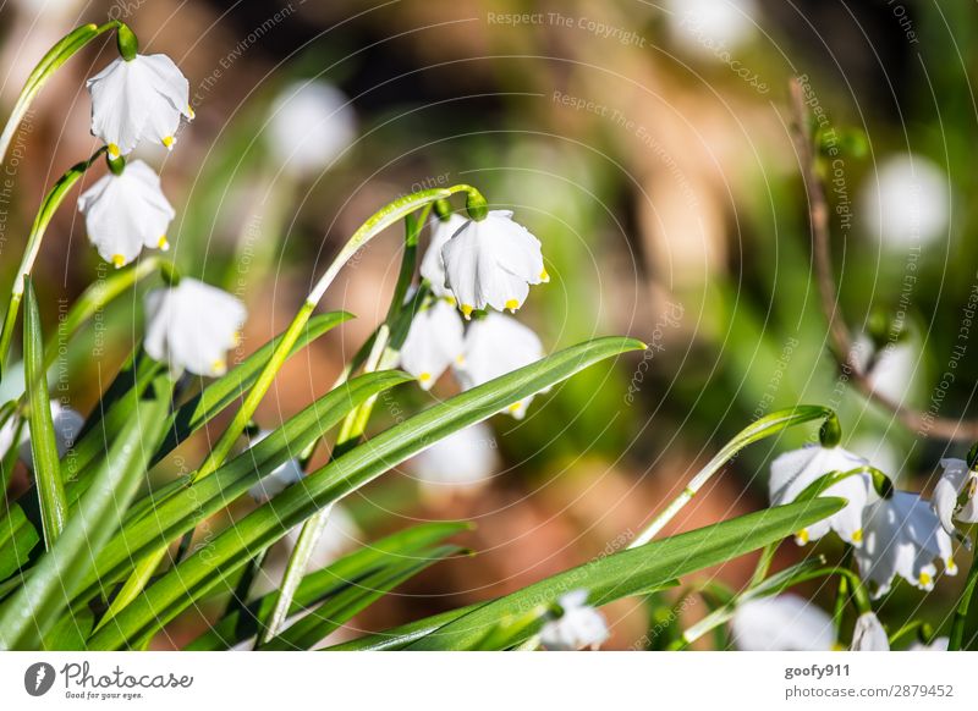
Operator: Quick one: is the white flower @ column 493, row 263 under 0.42 in wide?
Robot: no
Operator: Would you mind estimating how wide the flower bell @ column 137, row 99 is?
Robot: about 0.9 in
Operator: Please estimate how far the white flower @ column 493, row 263 lies from the flower bell @ column 137, row 99.
Robot: about 3.2 in
